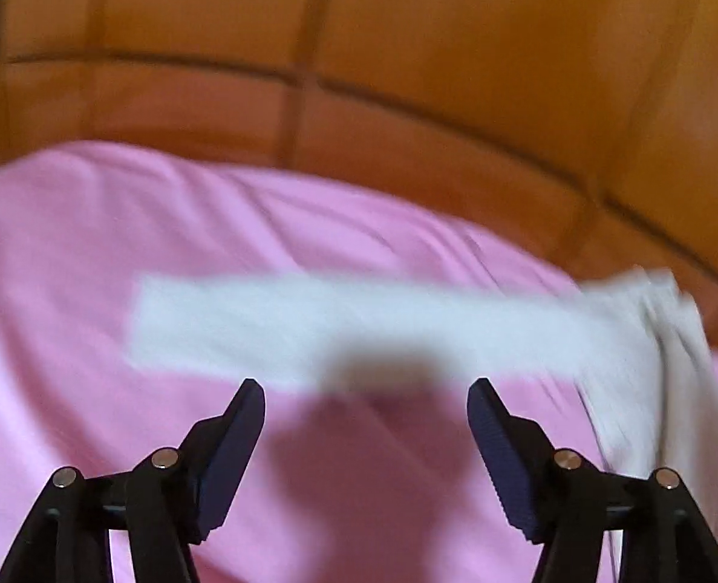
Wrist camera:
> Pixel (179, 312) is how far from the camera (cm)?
25.1 centimetres or so.
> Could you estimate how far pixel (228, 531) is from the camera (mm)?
Around 165 millimetres.
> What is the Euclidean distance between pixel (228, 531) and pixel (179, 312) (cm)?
Close to 15.7 centimetres.
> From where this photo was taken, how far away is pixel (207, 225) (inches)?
That's 12.6 inches.
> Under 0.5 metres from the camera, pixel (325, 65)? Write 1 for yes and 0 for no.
1
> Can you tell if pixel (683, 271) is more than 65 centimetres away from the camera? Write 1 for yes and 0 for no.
0
